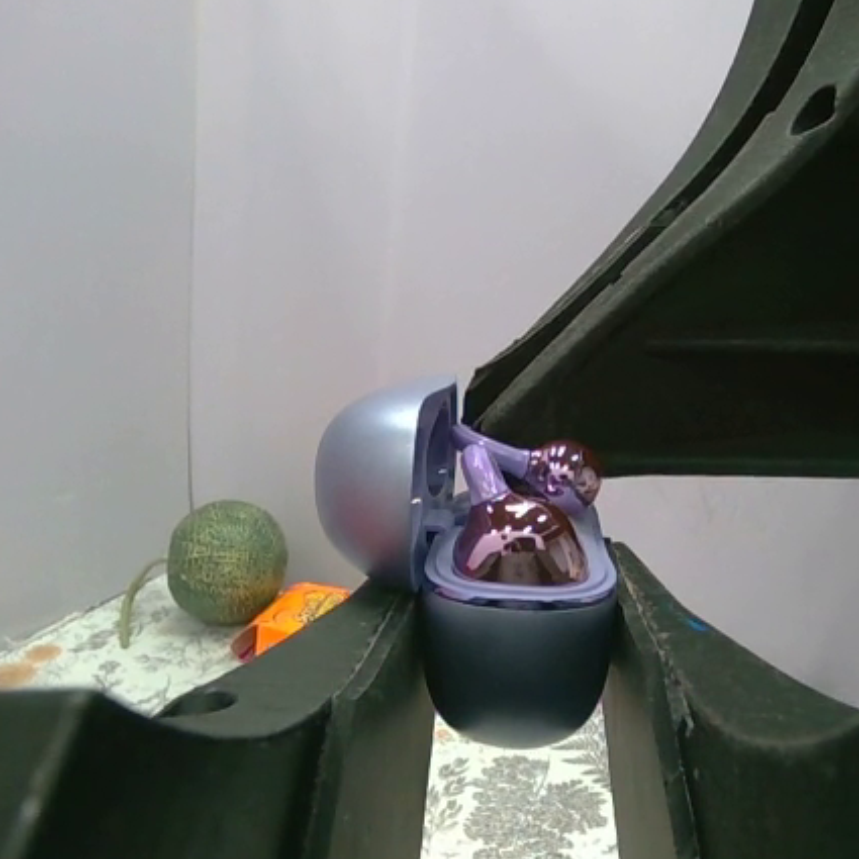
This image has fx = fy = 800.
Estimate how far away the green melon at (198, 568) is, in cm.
77.1
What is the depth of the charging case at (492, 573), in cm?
10.9
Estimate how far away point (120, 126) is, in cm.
74.6
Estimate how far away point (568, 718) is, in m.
0.11
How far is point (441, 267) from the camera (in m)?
0.78
